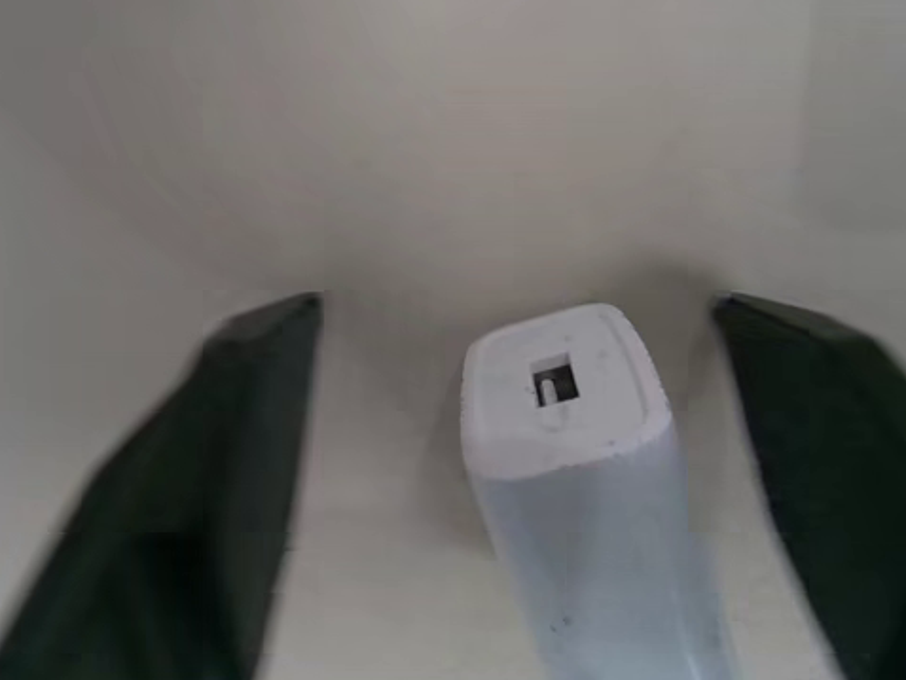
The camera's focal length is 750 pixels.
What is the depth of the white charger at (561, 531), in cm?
8.8
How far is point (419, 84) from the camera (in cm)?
9.2
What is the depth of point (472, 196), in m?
0.097
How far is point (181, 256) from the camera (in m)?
0.100
